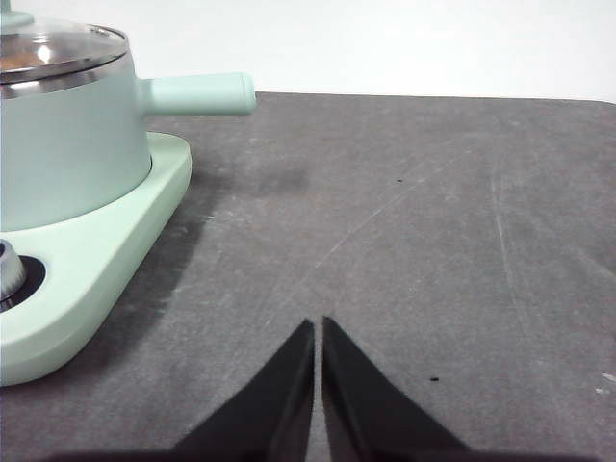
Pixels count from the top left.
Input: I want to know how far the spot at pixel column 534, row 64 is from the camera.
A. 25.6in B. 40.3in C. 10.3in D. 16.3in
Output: A.
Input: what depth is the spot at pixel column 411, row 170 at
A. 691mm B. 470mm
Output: B.
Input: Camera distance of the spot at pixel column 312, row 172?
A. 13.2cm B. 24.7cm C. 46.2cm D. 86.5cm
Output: C.
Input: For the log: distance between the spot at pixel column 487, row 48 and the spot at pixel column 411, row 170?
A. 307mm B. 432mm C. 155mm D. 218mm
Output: A.
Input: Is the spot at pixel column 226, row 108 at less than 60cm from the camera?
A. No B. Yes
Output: B.
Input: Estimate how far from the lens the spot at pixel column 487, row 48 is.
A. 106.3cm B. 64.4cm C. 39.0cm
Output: B.
